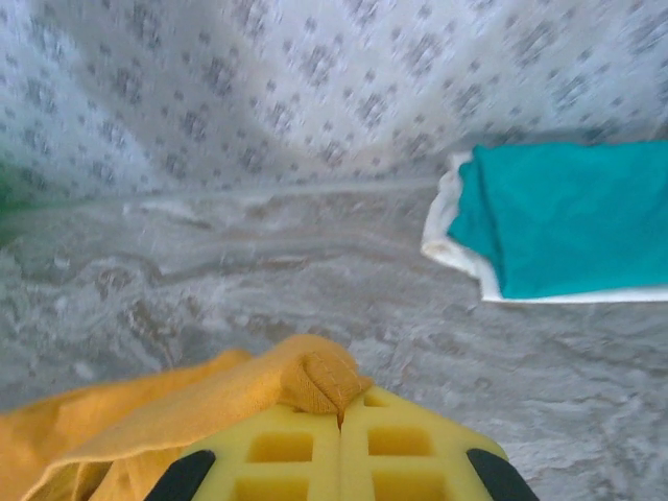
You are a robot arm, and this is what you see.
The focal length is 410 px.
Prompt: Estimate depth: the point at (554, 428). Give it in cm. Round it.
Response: 36 centimeters

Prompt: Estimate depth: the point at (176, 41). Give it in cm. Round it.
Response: 43 centimeters

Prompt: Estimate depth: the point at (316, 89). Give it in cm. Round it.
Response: 48 centimeters

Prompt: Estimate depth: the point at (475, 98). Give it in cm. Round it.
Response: 48 centimeters

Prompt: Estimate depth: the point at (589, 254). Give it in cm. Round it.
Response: 42 centimeters

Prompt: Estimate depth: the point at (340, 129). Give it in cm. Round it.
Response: 52 centimeters

